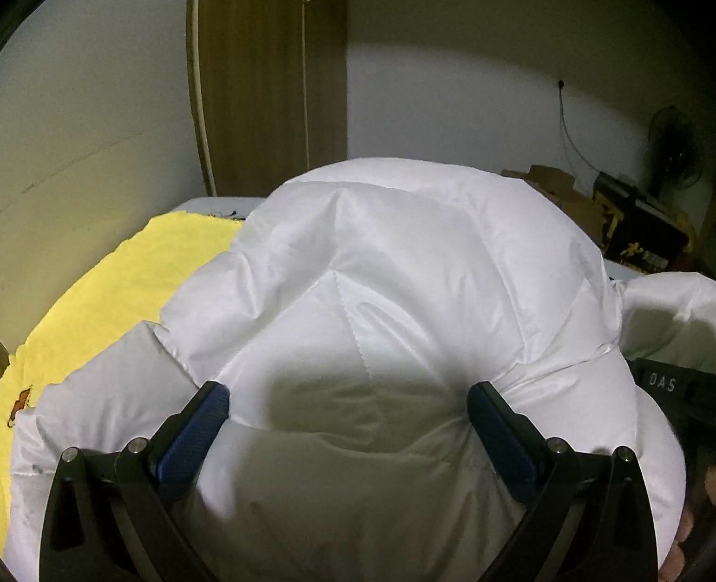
Give me the depth of pixel 367,542. (in centimeters) 6.7 cm
From this vantage point, how far off is pixel 430,89 (centimeters)? 115.0 cm
Tell me if pixel 142,235 is farther away than pixel 412,231. Reply YES or NO. YES
Is pixel 238,76 or is pixel 449,378 the farther one from the camera? Pixel 238,76
